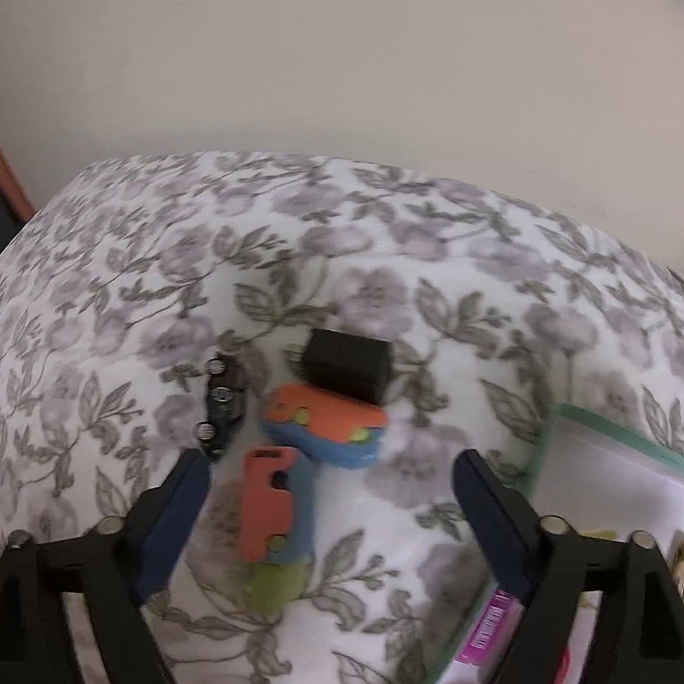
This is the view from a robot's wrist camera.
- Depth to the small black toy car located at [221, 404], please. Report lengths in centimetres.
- Roughly 21.1 cm
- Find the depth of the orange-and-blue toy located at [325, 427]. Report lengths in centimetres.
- Roughly 20.6 cm
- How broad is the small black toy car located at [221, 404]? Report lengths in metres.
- Roughly 0.027 m
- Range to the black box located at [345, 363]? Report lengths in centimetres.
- Roughly 20.3 cm
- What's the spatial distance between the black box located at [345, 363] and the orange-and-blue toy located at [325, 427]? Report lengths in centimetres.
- Roughly 3.9 cm
